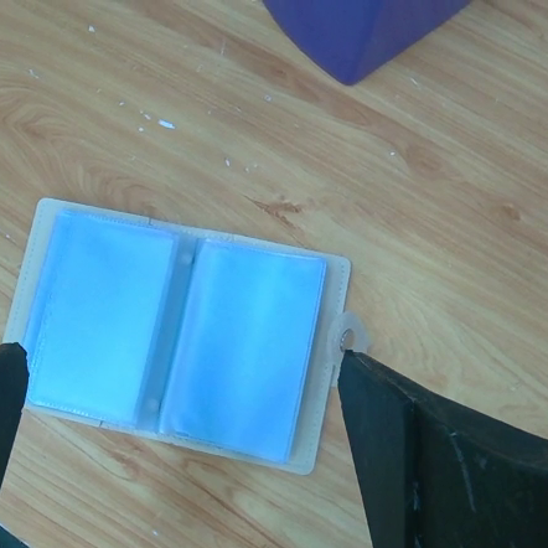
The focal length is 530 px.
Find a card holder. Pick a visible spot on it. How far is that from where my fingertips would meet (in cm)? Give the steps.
Where the fingertips would meet: at (180, 359), depth ≈ 14.9 cm
Card holder: at (175, 319), depth ≈ 25.1 cm
Ahead = object depth - fingertip depth = 25.1 - 14.9 = 10.2 cm
Right of the fingertips ≈ -0.6 cm
Down from the fingertips ≈ -0.6 cm
Straight-line distance = √(ahead² + right² + down²) = √(10.2² + (-0.6)² + (-0.6)²) = 10.2 cm
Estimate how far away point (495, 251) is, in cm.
25.5
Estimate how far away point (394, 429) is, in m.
0.104
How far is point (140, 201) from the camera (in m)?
0.271
